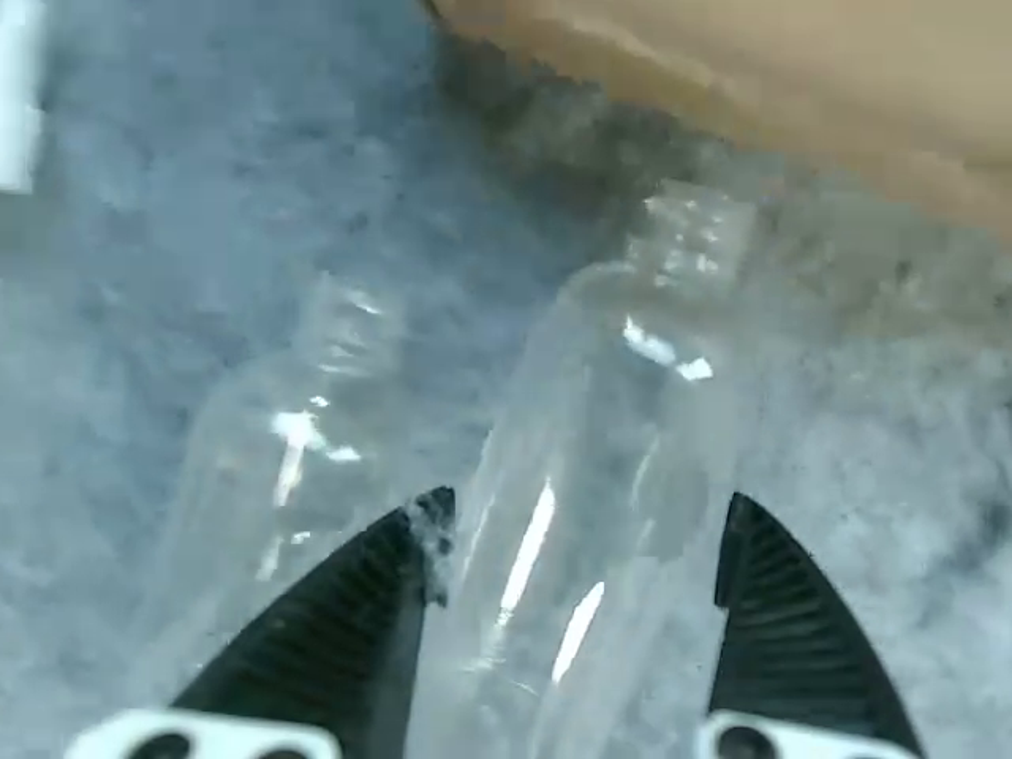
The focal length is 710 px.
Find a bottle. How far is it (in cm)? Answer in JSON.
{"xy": [609, 451], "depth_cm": 13.8}
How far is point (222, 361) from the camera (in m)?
0.153
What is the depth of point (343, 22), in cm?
14.1
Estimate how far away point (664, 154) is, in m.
0.140
